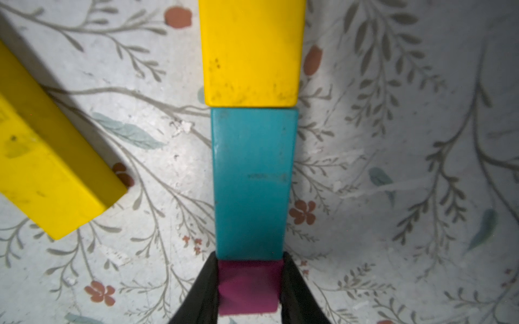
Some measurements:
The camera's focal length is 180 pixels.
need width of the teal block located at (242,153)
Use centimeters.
It measures about 3 cm.
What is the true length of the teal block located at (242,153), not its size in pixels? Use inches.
2 in or so.
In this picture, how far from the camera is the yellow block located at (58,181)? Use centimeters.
Roughly 7 cm.
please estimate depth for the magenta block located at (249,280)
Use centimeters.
8 cm or so.
